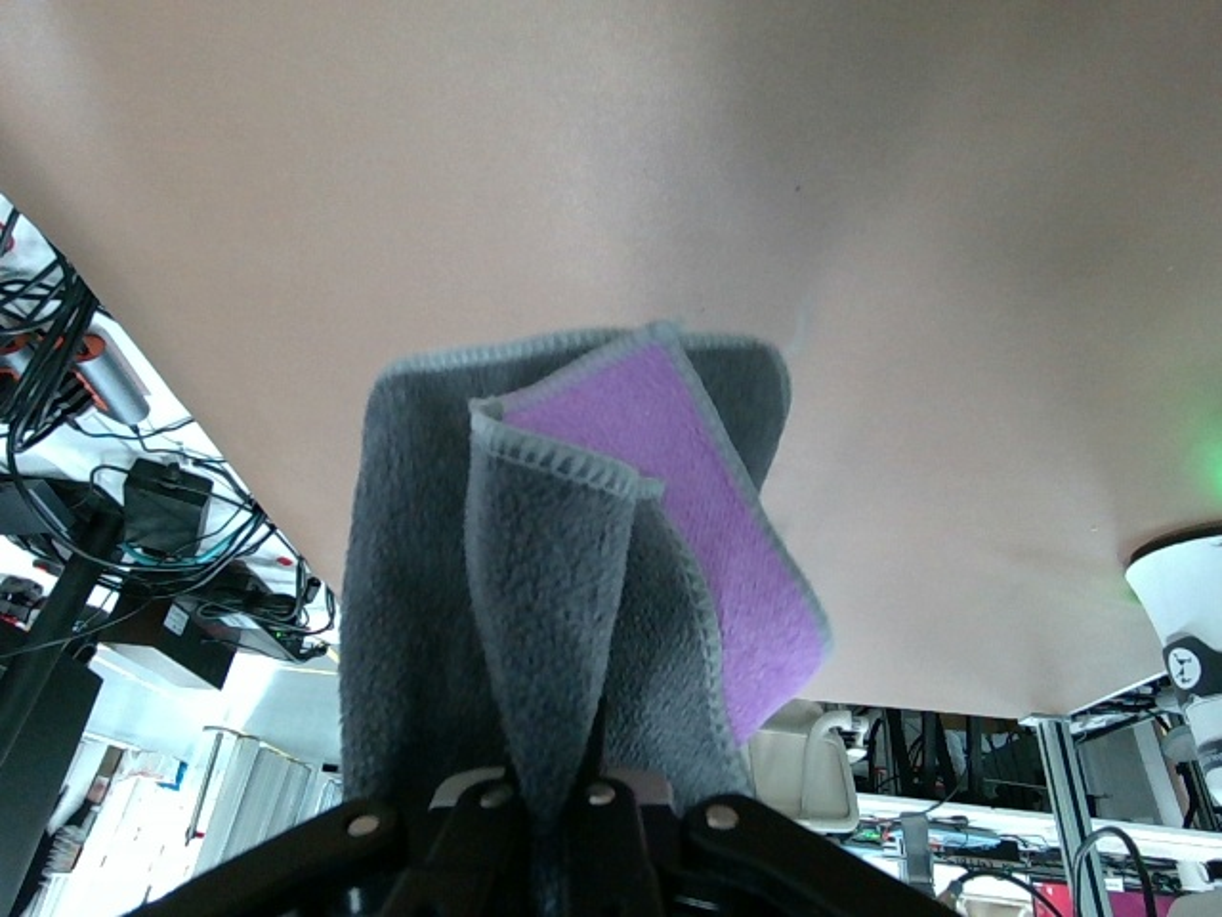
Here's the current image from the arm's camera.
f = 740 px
The real width of the folded towel is roughly 4 inches.
The folded towel has a depth from the camera of 5 inches.
